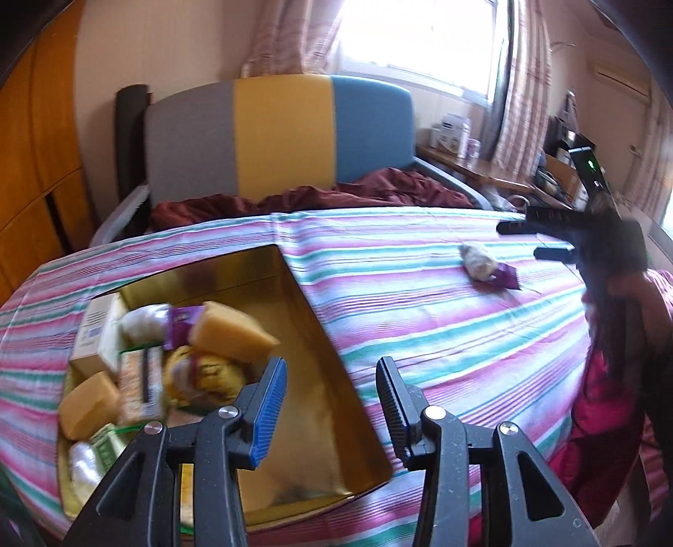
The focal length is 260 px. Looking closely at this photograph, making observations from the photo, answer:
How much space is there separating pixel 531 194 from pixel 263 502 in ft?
6.92

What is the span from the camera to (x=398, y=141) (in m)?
0.94

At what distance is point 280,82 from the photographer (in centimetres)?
72.6

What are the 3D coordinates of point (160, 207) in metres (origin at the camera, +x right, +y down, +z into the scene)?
(-0.391, -0.197, 0.473)

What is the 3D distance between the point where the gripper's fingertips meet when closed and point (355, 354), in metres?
0.13

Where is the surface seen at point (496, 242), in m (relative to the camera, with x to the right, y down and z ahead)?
(0.370, -0.114, 0.483)

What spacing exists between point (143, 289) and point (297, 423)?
246 mm

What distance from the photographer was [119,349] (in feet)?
0.70

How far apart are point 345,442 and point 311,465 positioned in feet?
0.11

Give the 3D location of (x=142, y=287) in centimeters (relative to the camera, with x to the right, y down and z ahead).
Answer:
(-23.6, -0.8, 26.1)

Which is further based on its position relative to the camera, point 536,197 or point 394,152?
point 536,197

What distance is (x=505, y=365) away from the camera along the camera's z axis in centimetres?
24.8

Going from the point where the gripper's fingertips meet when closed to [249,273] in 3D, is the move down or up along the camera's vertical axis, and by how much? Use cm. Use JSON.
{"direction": "up", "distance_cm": 6.0}

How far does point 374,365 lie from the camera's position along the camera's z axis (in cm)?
24.7

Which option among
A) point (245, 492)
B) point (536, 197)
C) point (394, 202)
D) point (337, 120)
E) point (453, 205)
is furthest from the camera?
point (536, 197)

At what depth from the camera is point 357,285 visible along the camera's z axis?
1.111 ft

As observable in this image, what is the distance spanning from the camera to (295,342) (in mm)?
266

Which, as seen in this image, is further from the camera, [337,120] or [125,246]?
[337,120]

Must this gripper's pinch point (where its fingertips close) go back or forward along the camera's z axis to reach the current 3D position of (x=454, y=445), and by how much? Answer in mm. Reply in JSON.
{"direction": "back", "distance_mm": 73}

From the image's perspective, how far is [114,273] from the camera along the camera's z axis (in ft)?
1.12

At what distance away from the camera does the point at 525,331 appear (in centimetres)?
29.0

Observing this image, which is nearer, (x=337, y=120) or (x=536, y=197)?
(x=337, y=120)

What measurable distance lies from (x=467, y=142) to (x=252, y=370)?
157.0 centimetres

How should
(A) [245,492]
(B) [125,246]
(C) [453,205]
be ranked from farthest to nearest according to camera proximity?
(C) [453,205], (B) [125,246], (A) [245,492]

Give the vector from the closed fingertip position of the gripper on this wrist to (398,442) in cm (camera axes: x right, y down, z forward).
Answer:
(2.2, 1.4, -5.7)

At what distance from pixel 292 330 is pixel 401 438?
21.6 cm

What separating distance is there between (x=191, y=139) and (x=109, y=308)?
0.83 meters
